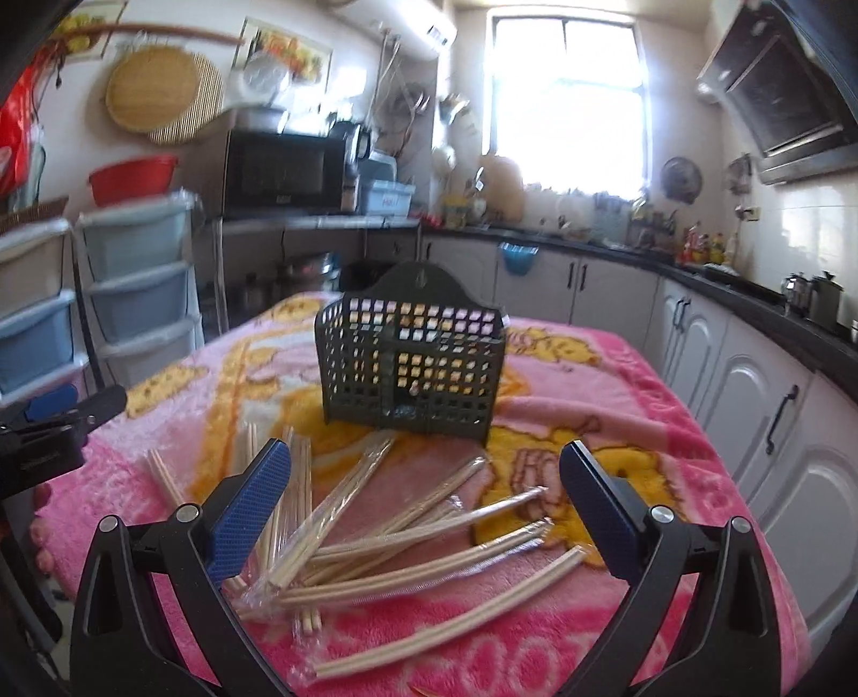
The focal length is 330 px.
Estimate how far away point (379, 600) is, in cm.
15.7
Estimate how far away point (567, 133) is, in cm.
169.3
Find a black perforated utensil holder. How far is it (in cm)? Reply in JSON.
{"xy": [409, 351], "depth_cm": 29.2}
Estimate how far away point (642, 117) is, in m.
1.403
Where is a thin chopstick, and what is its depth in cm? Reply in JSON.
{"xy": [558, 570], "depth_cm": 17.4}
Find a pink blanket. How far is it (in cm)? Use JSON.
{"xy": [573, 383], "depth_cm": 44.4}
